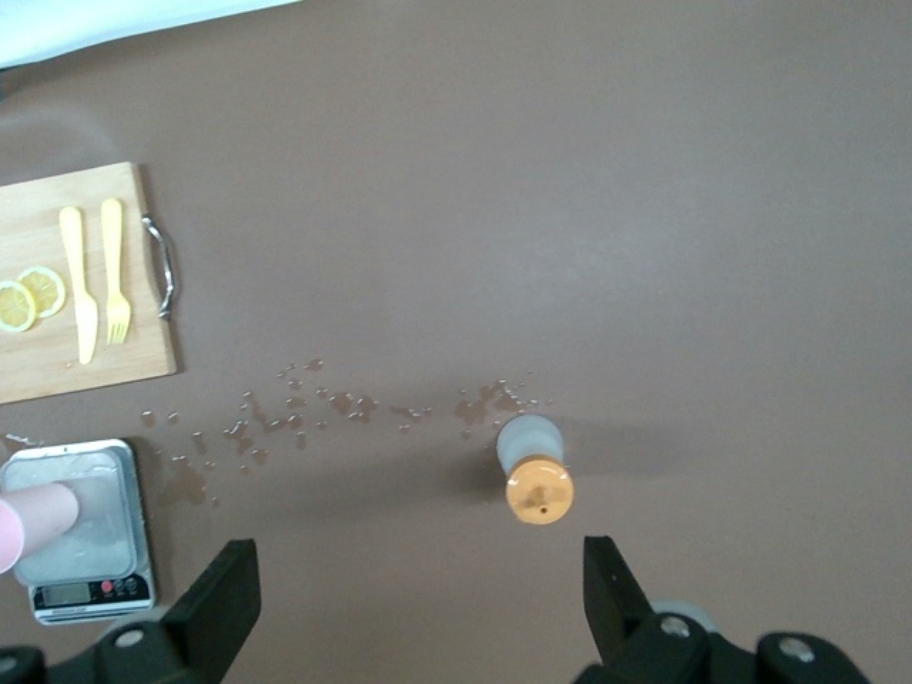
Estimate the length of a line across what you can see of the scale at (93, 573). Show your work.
Real size: about 20.5 cm
Edge pixels: (63, 446), (91, 621)
Size in the image = sqrt((91 - 63)^2 + (621 - 446)^2) = 177 px
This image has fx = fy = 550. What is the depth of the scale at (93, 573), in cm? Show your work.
Distance from the camera = focal length * real size / size in the image = 550 * 20.5 / 177 = 63.7 cm
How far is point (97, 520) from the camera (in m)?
0.602
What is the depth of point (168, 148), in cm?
61.3
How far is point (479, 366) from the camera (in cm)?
60.0
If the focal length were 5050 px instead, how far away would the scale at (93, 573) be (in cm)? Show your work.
Distance from the camera = focal length * real size / size in the image = 5050 * 20.5 / 177 = 584.9 cm
